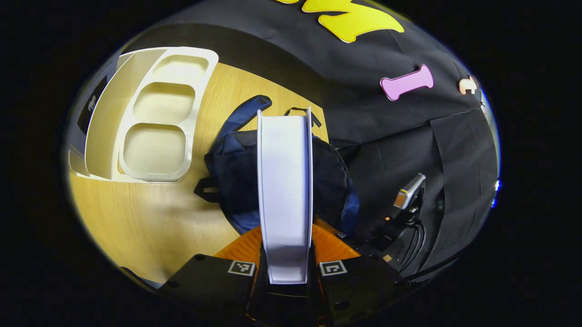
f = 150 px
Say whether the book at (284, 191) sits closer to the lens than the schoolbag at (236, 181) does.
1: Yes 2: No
1
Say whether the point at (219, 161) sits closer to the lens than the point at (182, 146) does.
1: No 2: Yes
1
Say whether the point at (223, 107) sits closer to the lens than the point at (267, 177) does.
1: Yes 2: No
2
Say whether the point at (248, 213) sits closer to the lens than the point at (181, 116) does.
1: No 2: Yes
1
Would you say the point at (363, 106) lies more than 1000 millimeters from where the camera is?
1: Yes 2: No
2
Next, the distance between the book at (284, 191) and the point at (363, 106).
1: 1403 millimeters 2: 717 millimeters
2
